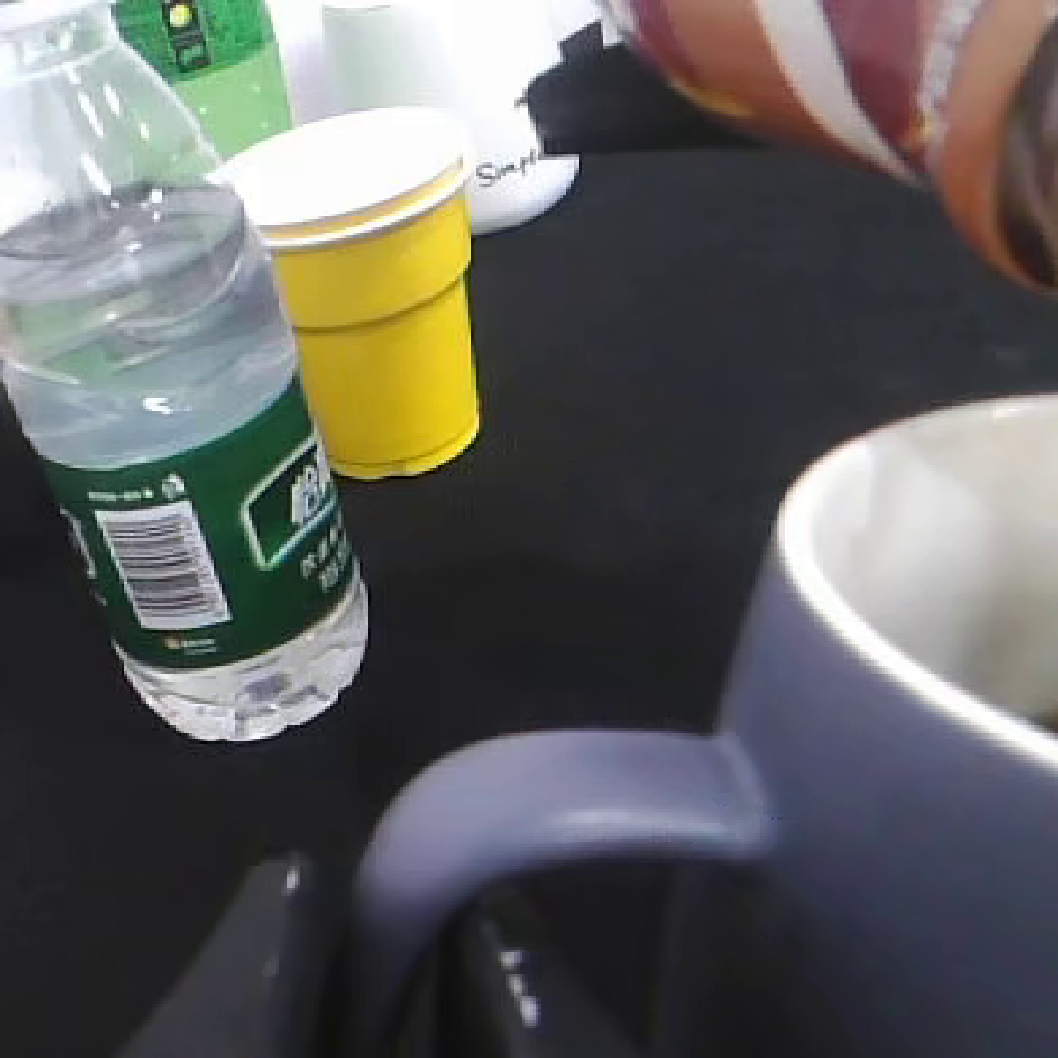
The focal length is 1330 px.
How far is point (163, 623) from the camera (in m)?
0.28
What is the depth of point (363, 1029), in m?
0.10
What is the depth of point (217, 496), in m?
0.27
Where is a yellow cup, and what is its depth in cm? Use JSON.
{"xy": [372, 285], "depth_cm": 34.1}
